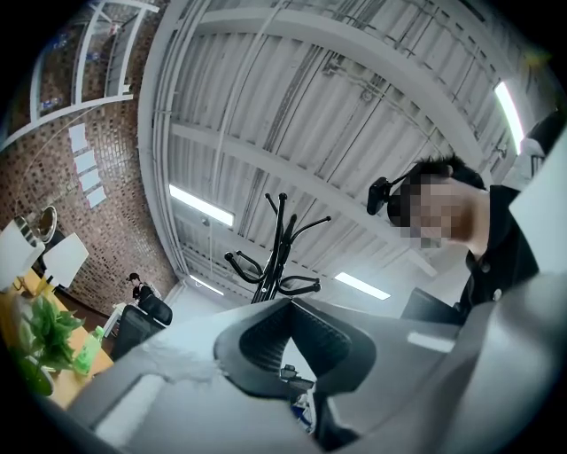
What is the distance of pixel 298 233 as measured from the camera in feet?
1.73

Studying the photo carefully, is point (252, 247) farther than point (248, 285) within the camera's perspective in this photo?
No

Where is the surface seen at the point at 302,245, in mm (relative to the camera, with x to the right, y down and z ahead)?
(229, 255, 2439)

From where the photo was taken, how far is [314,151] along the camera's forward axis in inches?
58.31

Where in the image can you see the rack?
(280,248)

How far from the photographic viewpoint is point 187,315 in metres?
3.31

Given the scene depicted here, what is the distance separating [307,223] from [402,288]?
105.12 inches

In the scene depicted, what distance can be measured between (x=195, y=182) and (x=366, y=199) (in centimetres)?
287.9

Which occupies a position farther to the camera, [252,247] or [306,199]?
[252,247]

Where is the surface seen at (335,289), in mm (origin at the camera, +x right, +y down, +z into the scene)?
(1041, 1343, 2855)

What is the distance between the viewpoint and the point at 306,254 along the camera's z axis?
2560 millimetres

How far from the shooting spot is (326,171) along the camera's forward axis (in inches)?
62.96

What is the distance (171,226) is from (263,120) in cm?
289.6

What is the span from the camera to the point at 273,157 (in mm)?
1488

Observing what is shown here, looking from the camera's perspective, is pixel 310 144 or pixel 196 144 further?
pixel 196 144

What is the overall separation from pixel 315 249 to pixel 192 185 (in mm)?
2646

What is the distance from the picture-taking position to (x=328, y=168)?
157.6 cm

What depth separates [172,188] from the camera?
5.033 feet
